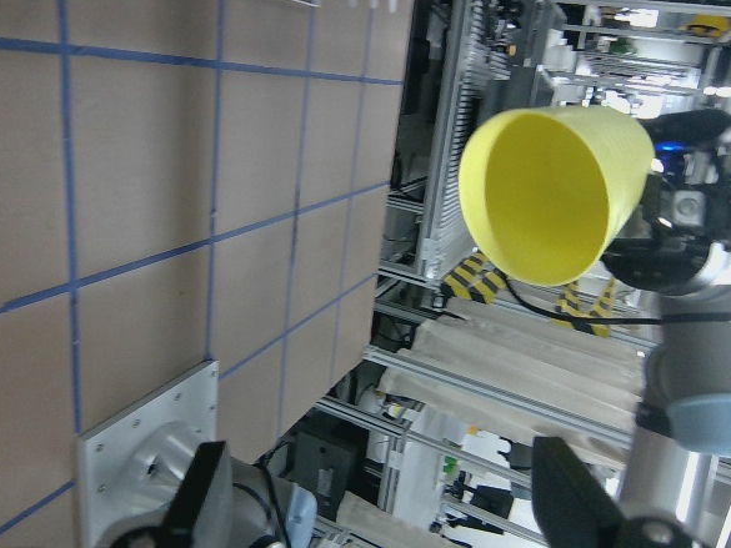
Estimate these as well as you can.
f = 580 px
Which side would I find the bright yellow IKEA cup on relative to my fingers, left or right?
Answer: Right.
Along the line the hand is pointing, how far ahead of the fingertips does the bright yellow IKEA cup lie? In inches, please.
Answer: 8.1 inches.
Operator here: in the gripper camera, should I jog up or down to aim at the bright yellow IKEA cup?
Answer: Up.
